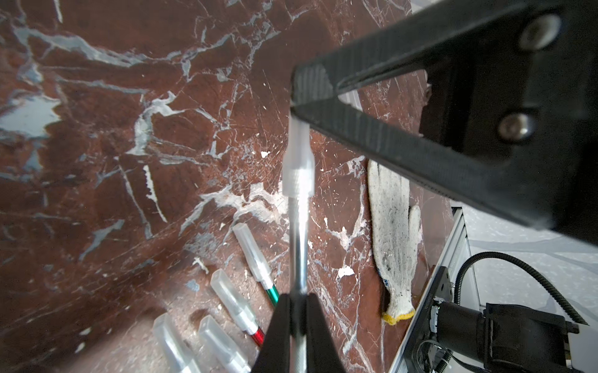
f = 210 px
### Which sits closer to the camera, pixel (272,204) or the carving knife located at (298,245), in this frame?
The carving knife located at (298,245), it seems.

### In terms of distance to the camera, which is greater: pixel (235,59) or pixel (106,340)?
pixel (235,59)

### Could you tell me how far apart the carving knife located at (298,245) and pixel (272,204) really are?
8.5 cm or so.

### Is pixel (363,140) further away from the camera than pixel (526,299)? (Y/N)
N

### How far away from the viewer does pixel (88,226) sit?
About 10.0 cm.

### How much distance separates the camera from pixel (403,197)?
Pixel (403,197) sits about 31.6 cm away.

